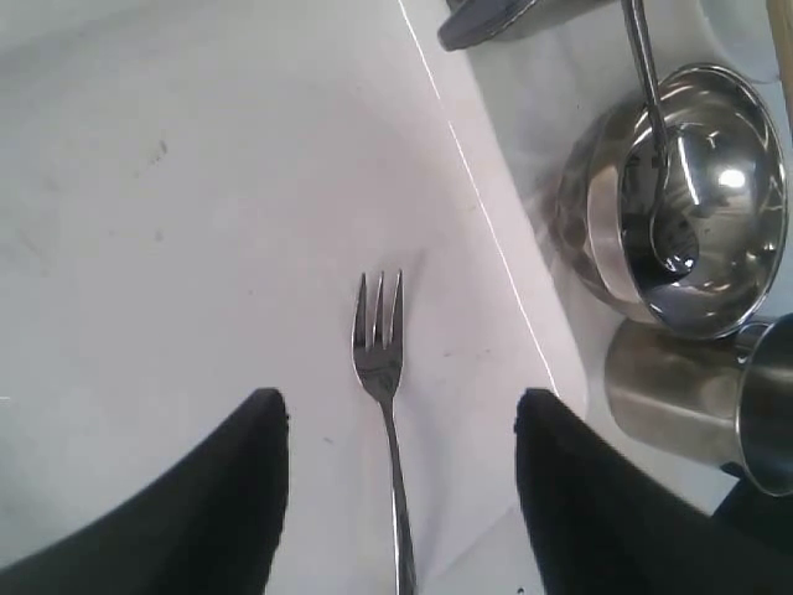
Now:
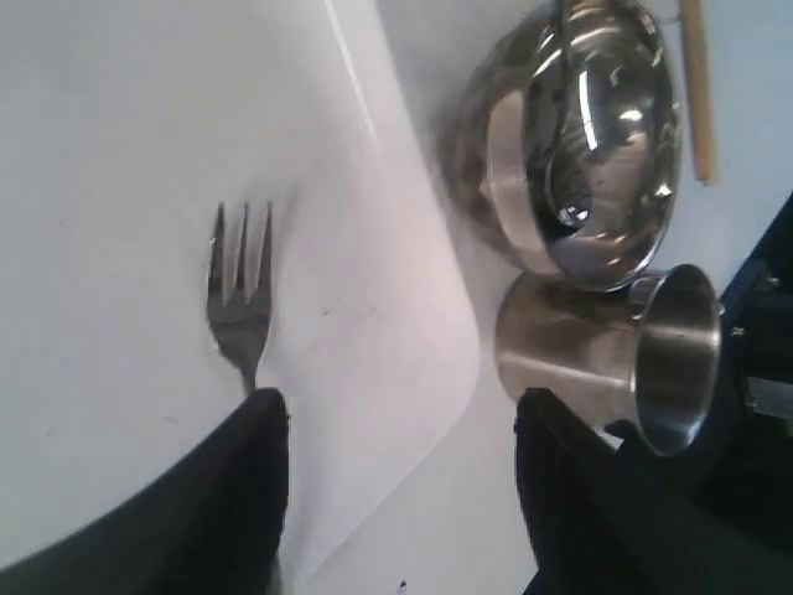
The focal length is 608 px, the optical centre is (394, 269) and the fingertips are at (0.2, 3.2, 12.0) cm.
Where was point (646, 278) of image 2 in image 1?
[753, 324]
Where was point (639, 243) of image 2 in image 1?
[744, 295]
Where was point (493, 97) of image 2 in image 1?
[593, 167]
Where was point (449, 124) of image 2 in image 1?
[553, 193]
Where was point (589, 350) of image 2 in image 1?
[700, 390]
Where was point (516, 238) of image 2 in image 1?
[615, 291]
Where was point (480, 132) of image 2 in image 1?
[581, 199]
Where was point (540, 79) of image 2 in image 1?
[637, 151]
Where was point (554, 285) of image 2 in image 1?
[658, 331]
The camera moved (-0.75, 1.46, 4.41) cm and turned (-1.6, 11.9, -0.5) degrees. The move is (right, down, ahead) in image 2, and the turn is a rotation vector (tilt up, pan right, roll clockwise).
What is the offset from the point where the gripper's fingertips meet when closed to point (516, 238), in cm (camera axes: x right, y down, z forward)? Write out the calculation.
Same point in image 1: (615, 291)
Lens distortion: small
Without the rotation = (615, 291) rotated by (1.6, -11.9, 0.5) degrees = (480, 275)
Disparity in y = 275 - 238 = 37 px
Pixels from centre = 275 - 269 = 6 px
Depth = (focal length · move down - pixels from centre · move ahead) / disparity = (608 · 1.46 - 6 · 4.41) / 37 = (887.68 - 26.46) / 37 = 861.22 / 37 = 23.3 cm
Right of the camera = (x - centre x) · depth / focal length = (516 - 394) · 23.3 / 608 = 4.7 cm
Down from the camera = (y - centre y) · depth / focal length = (238 - 269) · 23.3 / 608 = -1.2 cm
Offset = (right, down, depth) - fingertips = (4.7, -1.2, 23.3) - (0.2, 3.2, 12.0) = (4.5, -4.4, 11.3) cm
Is that point where the fingertips would close? no
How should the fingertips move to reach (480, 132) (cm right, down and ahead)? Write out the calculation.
Same point in image 1: (581, 199)
Lens distortion: small
Without the rotation = (581, 199) rotated by (1.6, -11.9, 0.5) degrees = (450, 186)
Disparity in y = 186 - 132 = 54 px
Pixels from centre = 186 - 269 = -83 px
Depth = (focal length · move down - pixels from centre · move ahead) / disparity = (608 · 1.46 - (-83) · 4.41) / 54 = (887.68 - (-366.03)) / 54 = 1253.71 / 54 = 23.2 cm
Right of the camera = (x - centre x) · depth / focal length = (480 - 394) · 23.2 / 608 = 3.3 cm
Down from the camera = (y - centre y) · depth / focal length = (132 - 269) · 23.2 / 608 = -5.2 cm
Offset = (right, down, depth) - fingertips = (3.3, -5.2, 23.2) - (0.2, 3.2, 12.0) = (3.1, -8.4, 11.2) cm
Is that point where the fingertips would close? no
